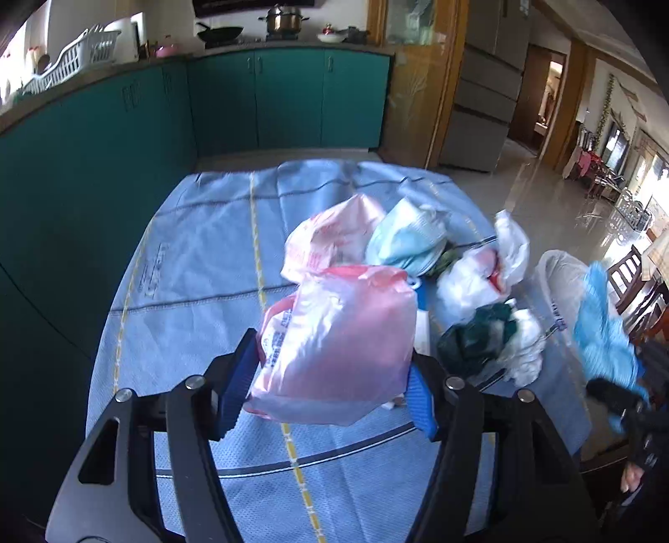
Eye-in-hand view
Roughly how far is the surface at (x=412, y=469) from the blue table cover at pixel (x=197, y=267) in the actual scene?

28.9cm

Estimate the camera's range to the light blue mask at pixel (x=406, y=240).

21.7cm

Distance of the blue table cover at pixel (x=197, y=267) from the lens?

26.8cm

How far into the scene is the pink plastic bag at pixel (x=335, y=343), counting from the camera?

8.6cm

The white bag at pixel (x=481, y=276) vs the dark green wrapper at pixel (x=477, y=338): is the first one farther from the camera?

Yes

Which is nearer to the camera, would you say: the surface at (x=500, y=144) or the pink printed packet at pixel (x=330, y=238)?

The pink printed packet at pixel (x=330, y=238)

